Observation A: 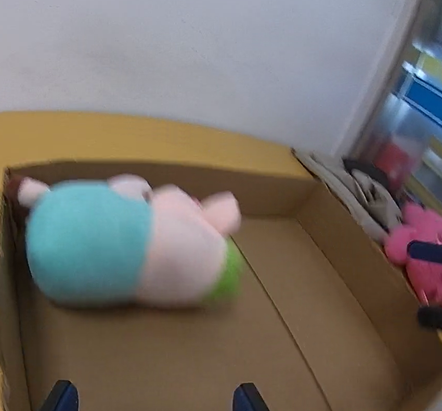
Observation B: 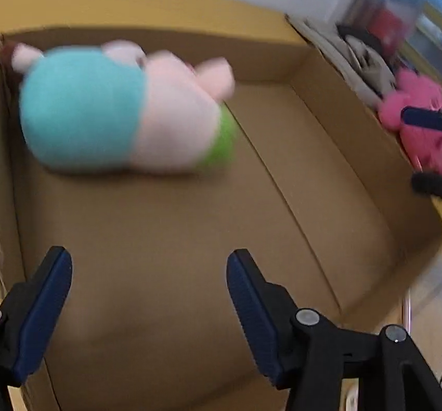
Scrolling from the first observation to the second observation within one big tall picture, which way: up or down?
down
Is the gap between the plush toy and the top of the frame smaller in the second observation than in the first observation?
yes
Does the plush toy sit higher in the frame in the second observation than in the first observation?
yes
